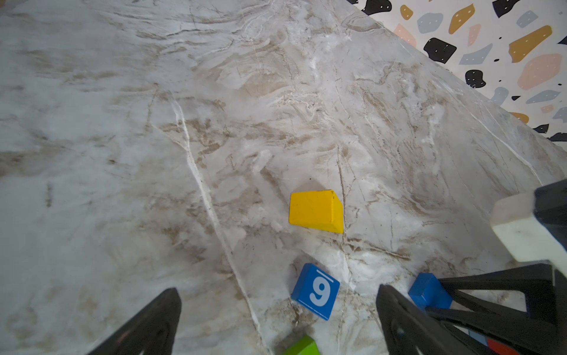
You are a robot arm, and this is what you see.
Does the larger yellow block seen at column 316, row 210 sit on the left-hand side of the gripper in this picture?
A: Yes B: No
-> B: No
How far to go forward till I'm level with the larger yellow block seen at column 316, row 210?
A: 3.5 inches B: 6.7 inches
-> A: 3.5 inches
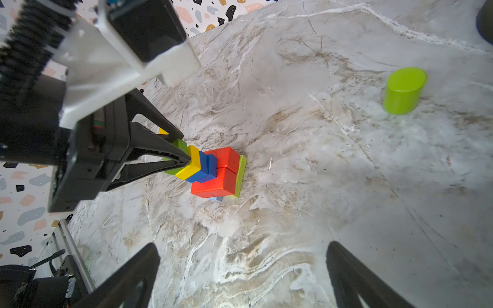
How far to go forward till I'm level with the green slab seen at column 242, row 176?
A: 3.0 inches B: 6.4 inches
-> B: 6.4 inches
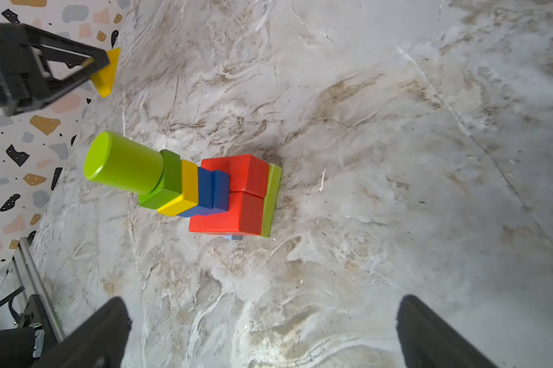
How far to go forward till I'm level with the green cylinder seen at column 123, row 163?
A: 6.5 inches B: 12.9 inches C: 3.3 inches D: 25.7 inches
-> C: 3.3 inches
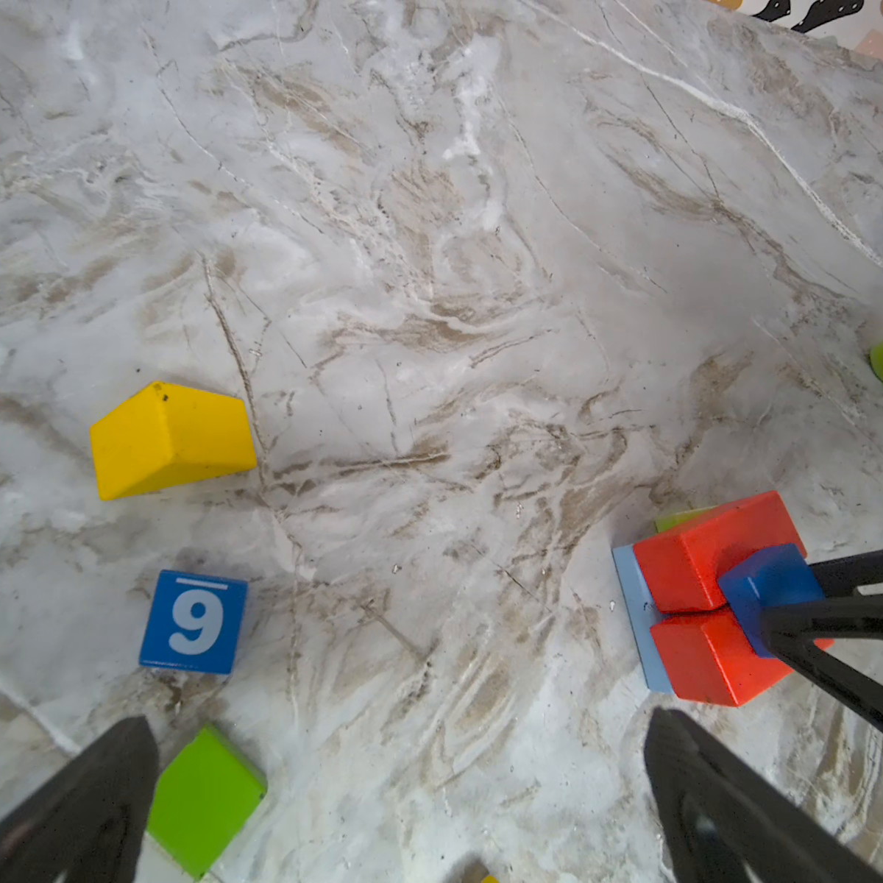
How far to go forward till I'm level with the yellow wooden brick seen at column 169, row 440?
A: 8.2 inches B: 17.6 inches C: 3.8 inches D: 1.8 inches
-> C: 3.8 inches
